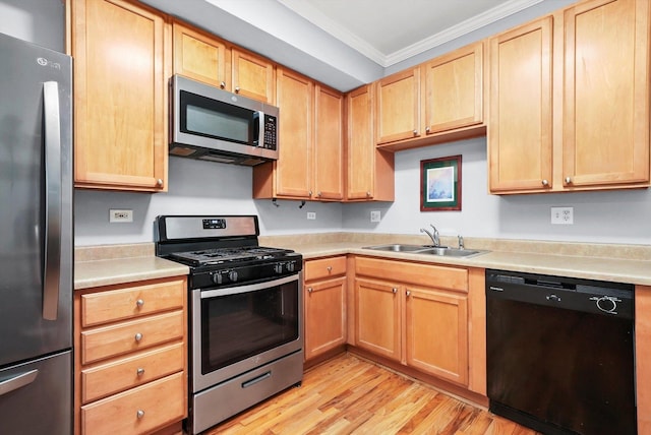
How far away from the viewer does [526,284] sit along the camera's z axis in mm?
1724

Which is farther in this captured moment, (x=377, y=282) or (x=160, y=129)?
(x=377, y=282)

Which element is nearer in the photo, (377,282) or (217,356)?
(217,356)

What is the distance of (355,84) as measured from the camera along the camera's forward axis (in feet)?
9.55

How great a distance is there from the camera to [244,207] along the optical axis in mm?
2650

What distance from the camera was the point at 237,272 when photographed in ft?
6.03

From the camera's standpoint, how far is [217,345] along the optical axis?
1783mm

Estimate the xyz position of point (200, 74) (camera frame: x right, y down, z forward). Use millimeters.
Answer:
(-785, -900, 2043)

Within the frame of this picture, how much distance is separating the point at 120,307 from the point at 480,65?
255 cm

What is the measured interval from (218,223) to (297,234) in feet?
2.69

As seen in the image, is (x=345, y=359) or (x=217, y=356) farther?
(x=345, y=359)

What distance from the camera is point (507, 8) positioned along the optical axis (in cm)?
234

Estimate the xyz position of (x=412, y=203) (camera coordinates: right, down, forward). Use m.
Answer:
(0.79, -0.12, 2.95)

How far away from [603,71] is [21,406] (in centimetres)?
306

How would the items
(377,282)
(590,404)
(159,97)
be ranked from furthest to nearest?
(377,282)
(159,97)
(590,404)

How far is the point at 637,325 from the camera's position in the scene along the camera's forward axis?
56.2 inches

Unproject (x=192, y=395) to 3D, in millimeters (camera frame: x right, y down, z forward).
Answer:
(-692, 931, 1690)

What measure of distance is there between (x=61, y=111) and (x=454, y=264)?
6.80 ft

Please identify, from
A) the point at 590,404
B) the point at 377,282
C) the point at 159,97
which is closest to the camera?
the point at 590,404

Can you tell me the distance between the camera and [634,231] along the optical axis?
192 cm

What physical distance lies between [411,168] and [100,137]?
233 centimetres

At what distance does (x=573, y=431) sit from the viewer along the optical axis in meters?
1.61

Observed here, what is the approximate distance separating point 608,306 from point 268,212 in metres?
2.27
